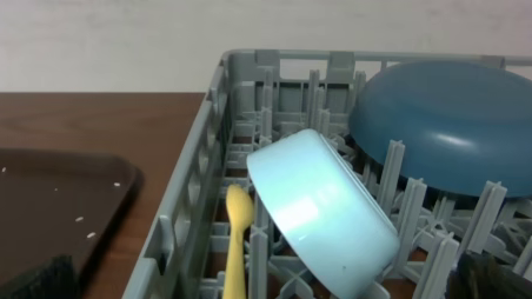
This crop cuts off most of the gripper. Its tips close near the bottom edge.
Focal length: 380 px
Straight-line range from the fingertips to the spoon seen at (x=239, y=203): 23.1 cm.
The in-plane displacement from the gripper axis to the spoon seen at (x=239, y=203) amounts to 1.7 cm left and 10.7 cm down.
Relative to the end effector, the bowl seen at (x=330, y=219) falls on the right.
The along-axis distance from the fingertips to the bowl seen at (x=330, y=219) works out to 10.0 cm.
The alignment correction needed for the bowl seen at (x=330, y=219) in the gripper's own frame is 3.9 cm right and 5.1 cm down.
